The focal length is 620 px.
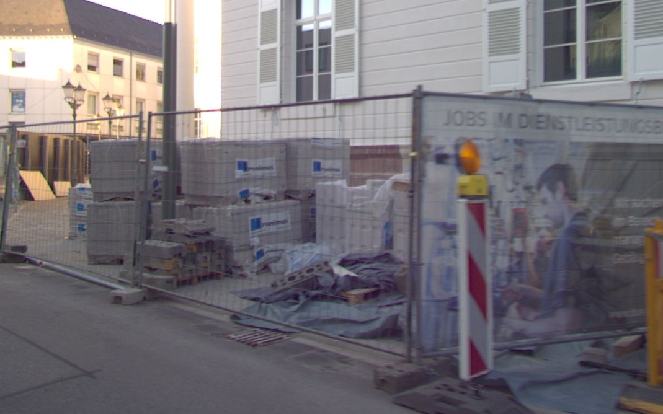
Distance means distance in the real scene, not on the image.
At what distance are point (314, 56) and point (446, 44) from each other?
3367mm

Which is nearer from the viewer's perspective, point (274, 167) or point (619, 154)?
point (619, 154)

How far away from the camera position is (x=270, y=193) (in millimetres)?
8527

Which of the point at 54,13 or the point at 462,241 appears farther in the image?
the point at 54,13

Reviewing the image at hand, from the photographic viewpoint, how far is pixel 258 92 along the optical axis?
13.9m

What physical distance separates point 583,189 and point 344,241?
13.7 feet

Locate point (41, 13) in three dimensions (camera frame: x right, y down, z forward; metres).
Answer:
(-26.50, -17.16, 54.02)

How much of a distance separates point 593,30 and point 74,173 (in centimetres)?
2443

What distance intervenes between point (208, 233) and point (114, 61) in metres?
55.8

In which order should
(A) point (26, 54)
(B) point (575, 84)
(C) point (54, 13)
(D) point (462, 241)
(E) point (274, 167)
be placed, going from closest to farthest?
(D) point (462, 241), (E) point (274, 167), (B) point (575, 84), (A) point (26, 54), (C) point (54, 13)

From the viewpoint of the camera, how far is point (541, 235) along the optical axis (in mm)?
4541

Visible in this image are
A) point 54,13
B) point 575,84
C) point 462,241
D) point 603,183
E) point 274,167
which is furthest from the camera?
point 54,13

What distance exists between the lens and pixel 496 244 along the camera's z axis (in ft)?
21.5

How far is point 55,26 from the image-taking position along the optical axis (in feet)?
172

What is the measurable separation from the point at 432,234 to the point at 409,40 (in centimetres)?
539

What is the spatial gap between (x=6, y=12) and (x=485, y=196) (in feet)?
200

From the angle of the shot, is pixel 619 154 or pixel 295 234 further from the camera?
pixel 295 234

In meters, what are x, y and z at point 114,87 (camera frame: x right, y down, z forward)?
(-20.08, -10.72, 55.56)

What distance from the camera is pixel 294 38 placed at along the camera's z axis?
1367 cm

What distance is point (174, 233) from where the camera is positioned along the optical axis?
7436mm

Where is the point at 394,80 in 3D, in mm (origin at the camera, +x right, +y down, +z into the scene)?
(1205, -2332, 11690)

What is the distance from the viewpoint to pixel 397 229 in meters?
7.45

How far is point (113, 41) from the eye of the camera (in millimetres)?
56933
